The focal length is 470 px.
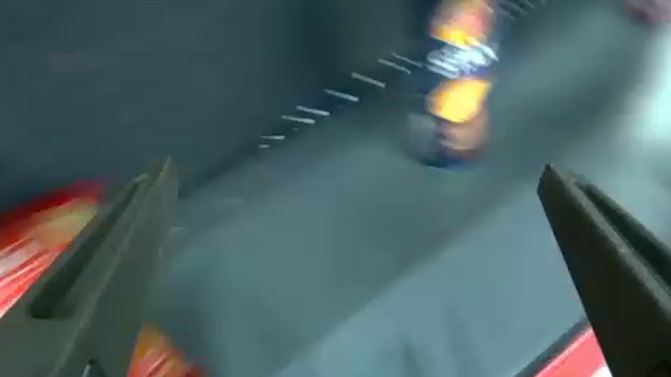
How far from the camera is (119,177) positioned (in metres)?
0.382

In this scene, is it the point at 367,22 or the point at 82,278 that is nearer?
the point at 82,278

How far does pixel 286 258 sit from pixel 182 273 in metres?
0.097

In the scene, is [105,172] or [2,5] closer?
[2,5]

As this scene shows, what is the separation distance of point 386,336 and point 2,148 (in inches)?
12.00

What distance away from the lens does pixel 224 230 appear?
1.512 ft

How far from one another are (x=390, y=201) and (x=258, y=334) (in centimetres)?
17.5

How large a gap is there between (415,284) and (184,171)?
224mm

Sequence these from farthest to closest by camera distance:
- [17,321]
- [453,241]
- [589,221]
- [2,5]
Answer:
[453,241]
[2,5]
[589,221]
[17,321]

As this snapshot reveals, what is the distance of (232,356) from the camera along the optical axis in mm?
366

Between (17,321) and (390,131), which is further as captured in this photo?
(390,131)

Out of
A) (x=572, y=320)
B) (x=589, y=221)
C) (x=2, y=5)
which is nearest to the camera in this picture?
(x=589, y=221)

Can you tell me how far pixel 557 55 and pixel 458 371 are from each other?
43.6cm

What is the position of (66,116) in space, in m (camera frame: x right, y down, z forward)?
(-0.194, -0.051, 0.336)

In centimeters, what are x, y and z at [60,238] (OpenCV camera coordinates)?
(-19.0, 3.5, 32.1)

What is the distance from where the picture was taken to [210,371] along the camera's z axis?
36.0 cm

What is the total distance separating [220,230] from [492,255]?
0.832ft

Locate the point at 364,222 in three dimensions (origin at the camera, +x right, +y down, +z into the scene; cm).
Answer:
(2.7, 3.2, 44.2)

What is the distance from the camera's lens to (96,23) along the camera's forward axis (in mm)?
321

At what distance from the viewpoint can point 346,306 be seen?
15.05 inches

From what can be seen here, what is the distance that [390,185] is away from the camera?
1.543 feet

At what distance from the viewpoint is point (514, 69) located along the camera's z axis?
58.3 cm

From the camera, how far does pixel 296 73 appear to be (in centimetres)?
45.8
